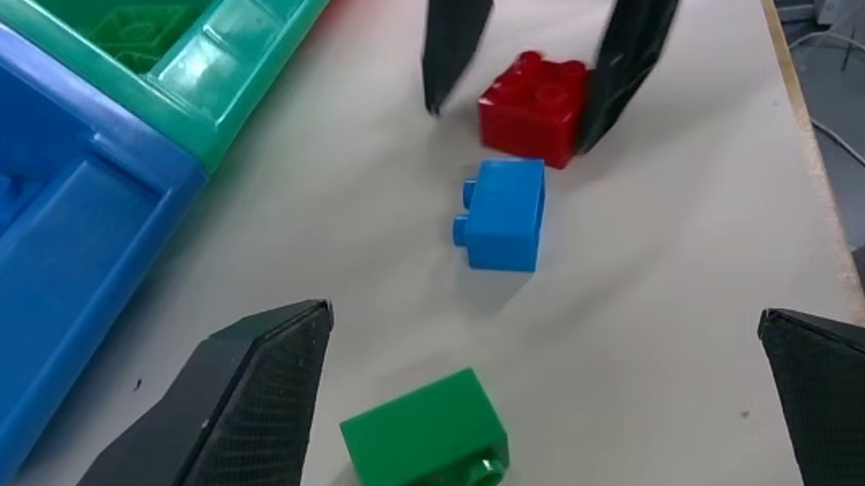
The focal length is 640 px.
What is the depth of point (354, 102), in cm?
24.6
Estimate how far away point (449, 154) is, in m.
0.22
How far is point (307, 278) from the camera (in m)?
0.19
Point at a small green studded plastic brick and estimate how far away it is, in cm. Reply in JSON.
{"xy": [423, 446], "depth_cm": 13.4}
